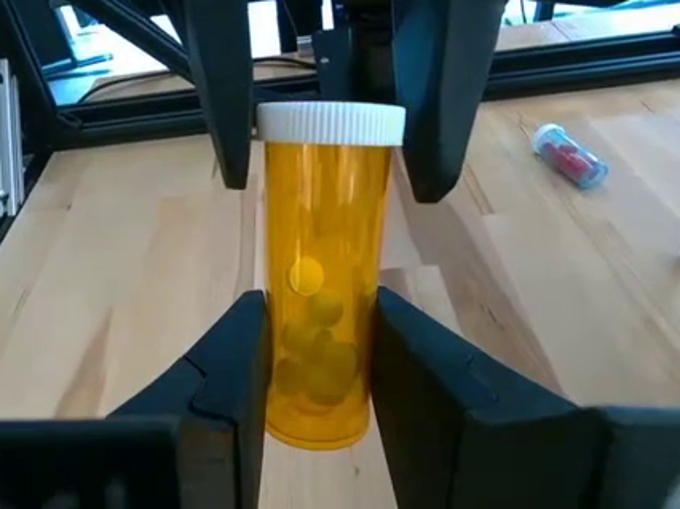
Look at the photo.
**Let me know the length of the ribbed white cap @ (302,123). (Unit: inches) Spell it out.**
one inch

